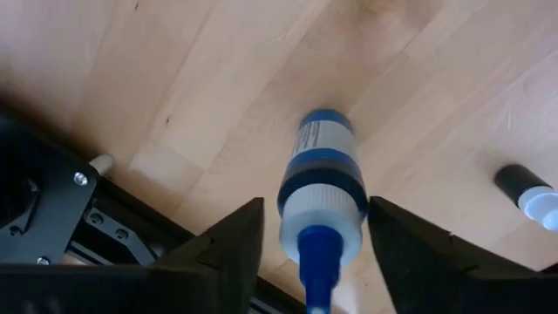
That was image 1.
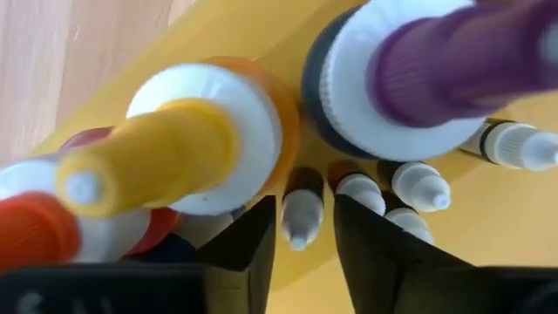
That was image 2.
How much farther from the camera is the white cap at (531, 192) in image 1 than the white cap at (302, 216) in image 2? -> 1.8 inches
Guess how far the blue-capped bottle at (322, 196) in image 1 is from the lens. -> 3.7 inches
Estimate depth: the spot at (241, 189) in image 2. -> 2.0 inches
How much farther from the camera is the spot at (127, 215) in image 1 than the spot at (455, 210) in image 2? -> 2.5 inches
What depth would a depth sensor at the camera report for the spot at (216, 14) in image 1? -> 6.0 inches
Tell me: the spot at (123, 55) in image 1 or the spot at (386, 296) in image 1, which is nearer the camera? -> the spot at (123, 55) in image 1
